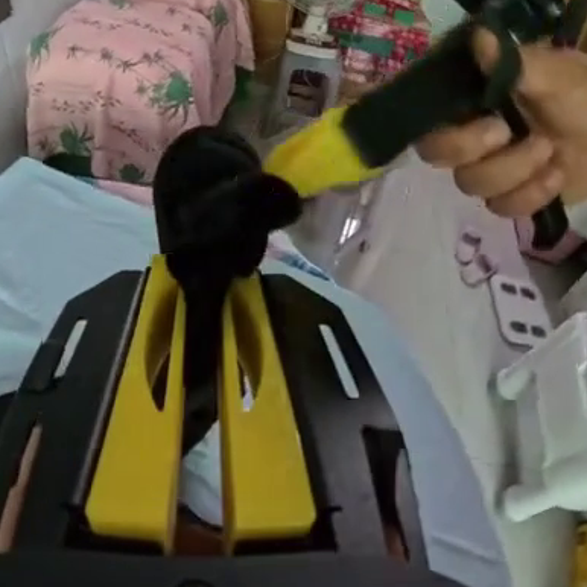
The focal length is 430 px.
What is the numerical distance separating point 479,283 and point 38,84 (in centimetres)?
226.7

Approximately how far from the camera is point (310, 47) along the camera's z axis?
93.16 inches

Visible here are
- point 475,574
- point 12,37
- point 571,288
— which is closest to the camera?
point 475,574

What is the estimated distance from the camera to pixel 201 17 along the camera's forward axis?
1631mm

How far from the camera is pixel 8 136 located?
1.443 m

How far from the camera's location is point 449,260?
2280 mm

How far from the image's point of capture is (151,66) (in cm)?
132.7

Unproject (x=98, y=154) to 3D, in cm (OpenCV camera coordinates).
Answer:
(-70.9, -52.0, 142.3)

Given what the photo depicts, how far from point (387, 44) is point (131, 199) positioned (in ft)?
8.545

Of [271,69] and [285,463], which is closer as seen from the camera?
[285,463]

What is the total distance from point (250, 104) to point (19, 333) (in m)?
2.282

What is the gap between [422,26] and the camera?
104.03 inches

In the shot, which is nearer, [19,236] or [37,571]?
[37,571]

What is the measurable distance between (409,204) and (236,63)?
1274mm

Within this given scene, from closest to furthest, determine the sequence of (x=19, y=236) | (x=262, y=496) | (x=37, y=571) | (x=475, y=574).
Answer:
(x=37, y=571) → (x=262, y=496) → (x=475, y=574) → (x=19, y=236)

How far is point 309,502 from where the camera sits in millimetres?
68

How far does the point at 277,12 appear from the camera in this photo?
2.484m

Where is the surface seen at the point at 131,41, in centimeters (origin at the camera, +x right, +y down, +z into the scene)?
(-56.1, -93.5, 134.1)

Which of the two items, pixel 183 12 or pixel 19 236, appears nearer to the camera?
pixel 19 236

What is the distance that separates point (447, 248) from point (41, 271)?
84.01 inches

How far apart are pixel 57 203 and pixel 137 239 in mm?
197

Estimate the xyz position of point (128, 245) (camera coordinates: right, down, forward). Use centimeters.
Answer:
(-29.2, -8.6, 72.5)

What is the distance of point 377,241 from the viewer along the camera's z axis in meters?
2.247
